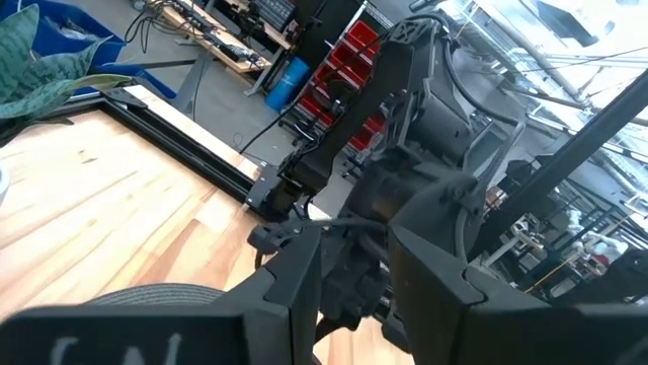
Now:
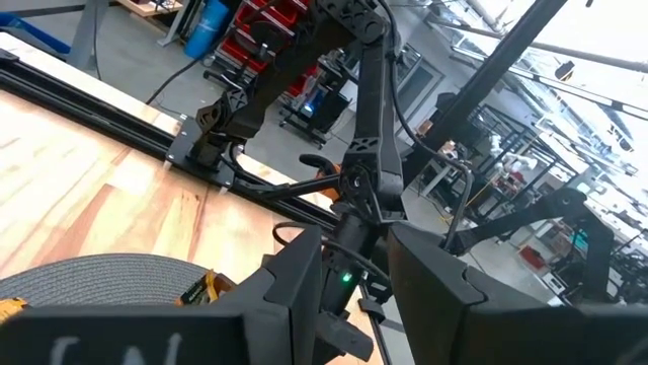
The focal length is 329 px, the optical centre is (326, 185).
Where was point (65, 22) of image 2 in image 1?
[176, 73]
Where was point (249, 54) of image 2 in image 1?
[322, 108]
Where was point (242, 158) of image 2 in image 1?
[312, 209]
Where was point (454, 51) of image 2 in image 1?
[528, 118]
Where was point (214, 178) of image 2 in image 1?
[284, 225]
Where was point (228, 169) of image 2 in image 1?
[297, 218]
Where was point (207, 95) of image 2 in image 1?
[279, 142]
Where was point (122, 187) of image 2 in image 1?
[206, 222]
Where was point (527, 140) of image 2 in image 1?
[614, 220]
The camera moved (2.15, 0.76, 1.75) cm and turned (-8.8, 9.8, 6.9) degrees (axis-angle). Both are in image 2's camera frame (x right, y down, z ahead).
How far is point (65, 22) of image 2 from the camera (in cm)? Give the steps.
Match in image 1: (176, 73)
Lens distortion: small
Corrected for the turn = (176, 73) rotated by (8.8, -9.8, -6.9) degrees = (69, 23)
Disparity in x = 69 - 65 = 4 px, too small to triangulate
Estimated depth ≈ 264.0 cm
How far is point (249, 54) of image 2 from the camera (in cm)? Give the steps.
Match in image 1: (322, 108)
Lens distortion: small
Corrected for the turn = (322, 108) rotated by (8.8, -9.8, -6.9) degrees = (250, 55)
Disparity in x = 250 - 249 = 1 px, too small to triangulate
Estimated depth ≈ 361.9 cm
